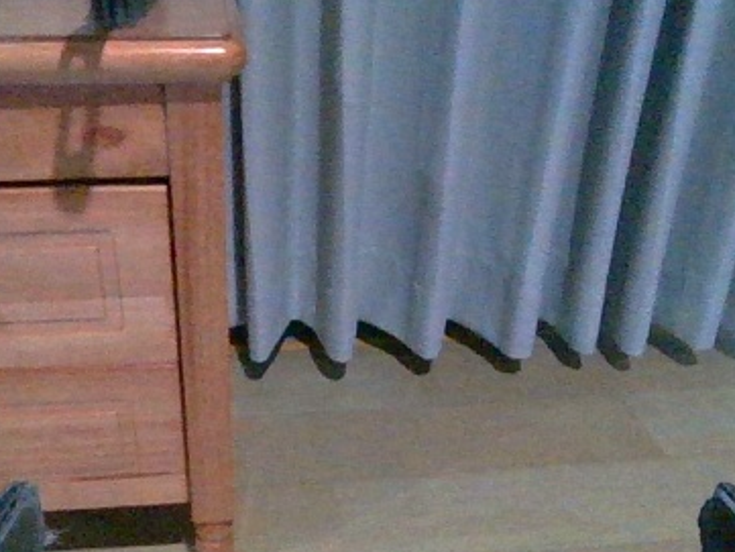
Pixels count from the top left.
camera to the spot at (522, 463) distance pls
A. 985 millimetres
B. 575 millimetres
A
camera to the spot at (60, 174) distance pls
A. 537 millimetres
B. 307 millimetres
A
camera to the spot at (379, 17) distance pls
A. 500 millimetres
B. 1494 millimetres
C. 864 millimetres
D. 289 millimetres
C
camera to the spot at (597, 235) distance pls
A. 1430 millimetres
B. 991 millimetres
B
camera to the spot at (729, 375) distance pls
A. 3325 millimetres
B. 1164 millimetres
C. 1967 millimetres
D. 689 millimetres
B
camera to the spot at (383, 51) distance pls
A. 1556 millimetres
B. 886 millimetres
B
